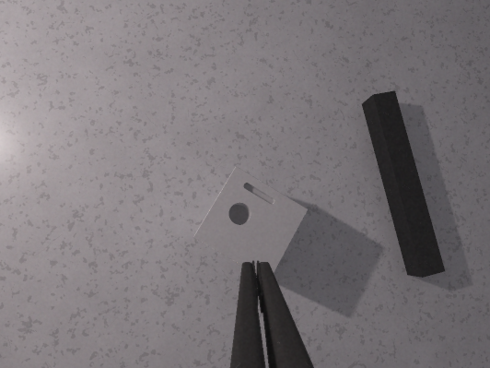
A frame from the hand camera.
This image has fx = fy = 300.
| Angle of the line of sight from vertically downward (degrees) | 14 degrees |
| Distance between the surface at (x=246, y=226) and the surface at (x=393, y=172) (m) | 0.166 metres |
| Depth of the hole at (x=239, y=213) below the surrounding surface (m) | 0.014 metres |
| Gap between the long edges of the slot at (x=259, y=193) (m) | 0.006 metres |
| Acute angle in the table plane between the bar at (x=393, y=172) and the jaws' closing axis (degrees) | 78 degrees |
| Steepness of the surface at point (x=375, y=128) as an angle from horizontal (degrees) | 90 degrees |
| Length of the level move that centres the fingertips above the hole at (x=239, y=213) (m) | 0.035 metres |
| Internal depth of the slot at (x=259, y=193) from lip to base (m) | 0.005 metres |
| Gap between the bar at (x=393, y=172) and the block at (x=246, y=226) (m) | 0.107 metres |
